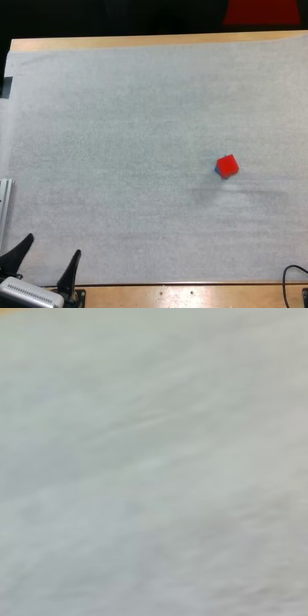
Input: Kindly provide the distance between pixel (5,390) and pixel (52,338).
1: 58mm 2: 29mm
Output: 1
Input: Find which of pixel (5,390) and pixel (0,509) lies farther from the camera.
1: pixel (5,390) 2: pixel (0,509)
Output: 1
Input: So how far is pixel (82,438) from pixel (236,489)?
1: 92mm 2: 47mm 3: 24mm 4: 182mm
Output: 1
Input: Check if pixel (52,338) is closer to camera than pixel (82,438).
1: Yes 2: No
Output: 2
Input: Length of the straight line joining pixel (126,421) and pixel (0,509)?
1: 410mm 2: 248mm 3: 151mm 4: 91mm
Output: 4
